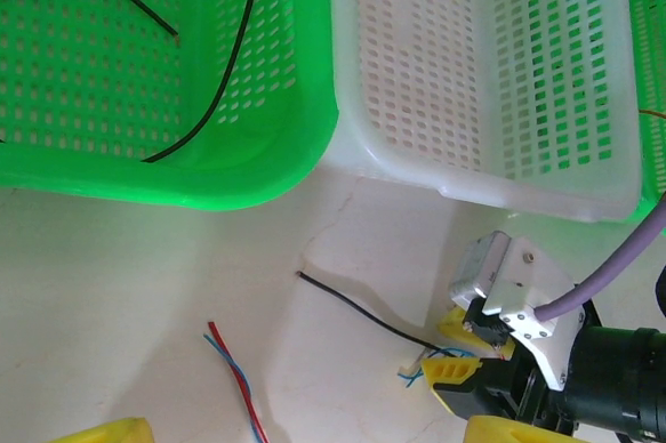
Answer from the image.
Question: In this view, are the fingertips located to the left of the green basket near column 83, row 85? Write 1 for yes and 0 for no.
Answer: 0

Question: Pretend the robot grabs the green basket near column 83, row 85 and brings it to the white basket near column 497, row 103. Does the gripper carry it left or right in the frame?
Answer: Right

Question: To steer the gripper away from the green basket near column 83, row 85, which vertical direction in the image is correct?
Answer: Down

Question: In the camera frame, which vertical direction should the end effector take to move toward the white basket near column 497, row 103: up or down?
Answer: Up

